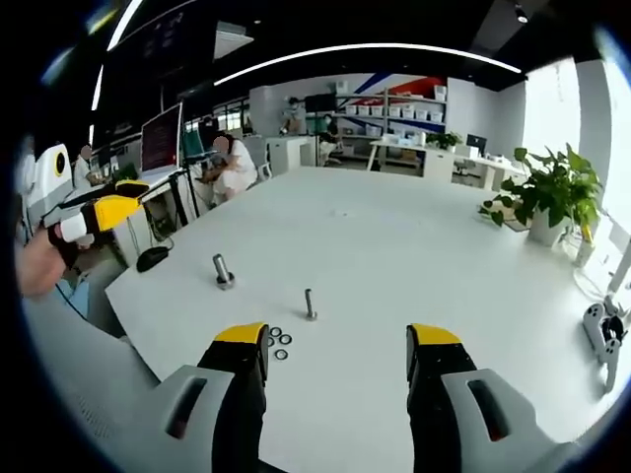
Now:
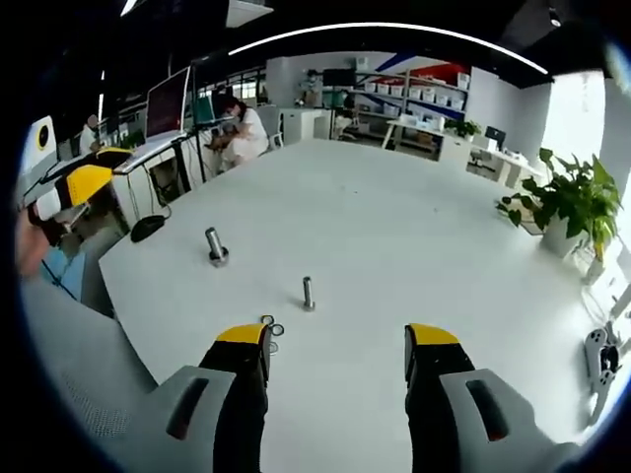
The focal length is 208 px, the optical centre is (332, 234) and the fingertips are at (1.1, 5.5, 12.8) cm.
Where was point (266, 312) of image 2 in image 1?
[273, 325]
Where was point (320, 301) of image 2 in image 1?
[322, 312]
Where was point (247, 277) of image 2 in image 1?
[254, 296]
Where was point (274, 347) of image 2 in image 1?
[284, 354]
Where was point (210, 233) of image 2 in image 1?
[217, 259]
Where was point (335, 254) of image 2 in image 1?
[331, 270]
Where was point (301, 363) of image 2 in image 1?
[309, 366]
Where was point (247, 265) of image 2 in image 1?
[253, 285]
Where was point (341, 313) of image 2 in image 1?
[341, 320]
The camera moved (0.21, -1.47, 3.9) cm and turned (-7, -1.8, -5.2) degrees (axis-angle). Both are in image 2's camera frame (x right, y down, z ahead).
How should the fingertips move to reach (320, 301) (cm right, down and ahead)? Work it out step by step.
In image 1: (322, 312)
Lens distortion: too large to triangulate
Estimated depth: about 28.7 cm
Right of the camera: about -1.7 cm
Down from the camera: about 9.6 cm
Offset = (right, down, depth) - fingertips = (-1.7, 9.6, 28.7) - (1.1, 5.5, 12.8) = (-2.8, 4.1, 15.9) cm
Between the fingers? no
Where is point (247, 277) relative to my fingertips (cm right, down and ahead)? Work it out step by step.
In image 1: (254, 296)
Lens distortion: too large to triangulate
Estimated depth: about 31.3 cm
Right of the camera: about -13.7 cm
Down from the camera: about 7.1 cm
Offset = (right, down, depth) - fingertips = (-13.7, 7.1, 31.3) - (1.1, 5.5, 12.8) = (-14.8, 1.6, 18.5) cm
Between the fingers? no
